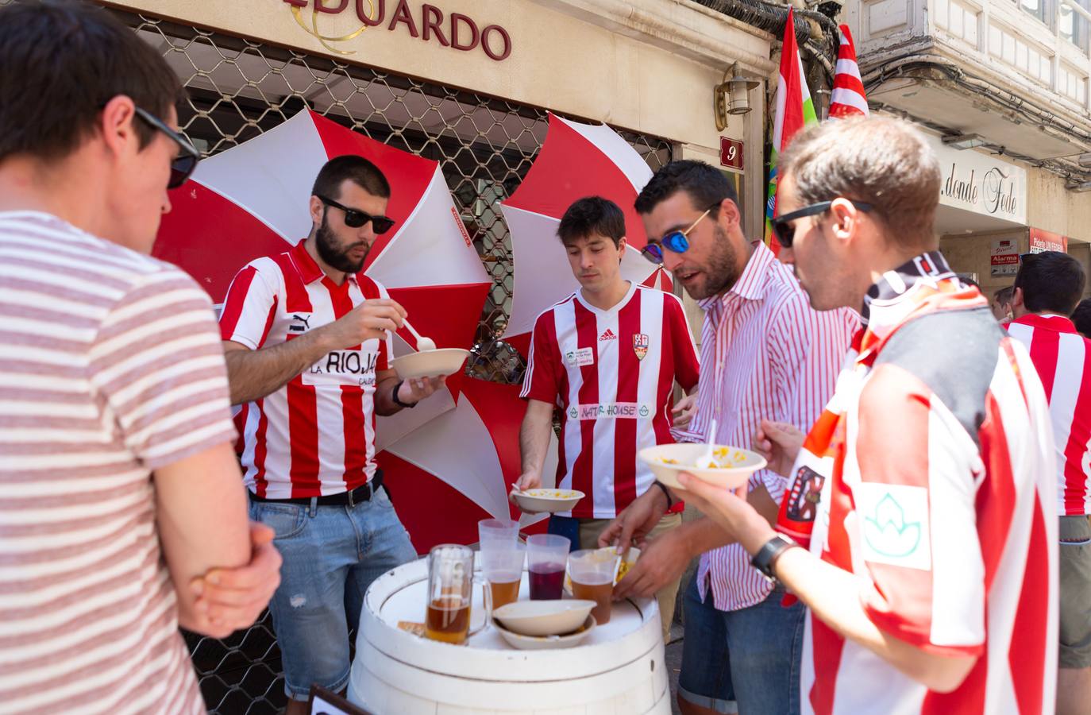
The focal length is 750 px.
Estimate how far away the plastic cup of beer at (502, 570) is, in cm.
184.7
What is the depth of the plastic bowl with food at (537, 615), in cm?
160.4
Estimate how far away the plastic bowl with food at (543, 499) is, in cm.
257.2
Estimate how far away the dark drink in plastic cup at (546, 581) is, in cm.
184.9
